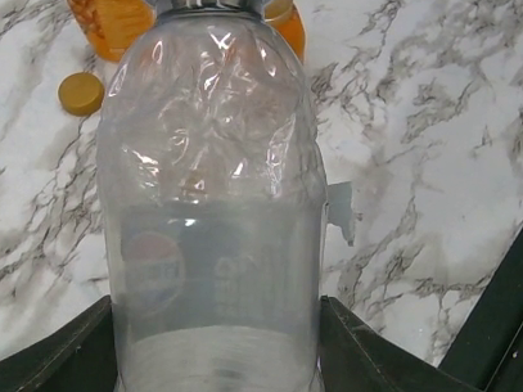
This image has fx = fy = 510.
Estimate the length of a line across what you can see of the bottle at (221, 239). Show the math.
Physical span ≈ 4.7 cm
Edge pixels: (107, 242), (321, 237)
Span in pixels = √((321 − 107)² + (242 − 237)²) = 214 px
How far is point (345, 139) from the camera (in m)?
0.425
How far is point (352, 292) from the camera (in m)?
0.376
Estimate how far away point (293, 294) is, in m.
0.109
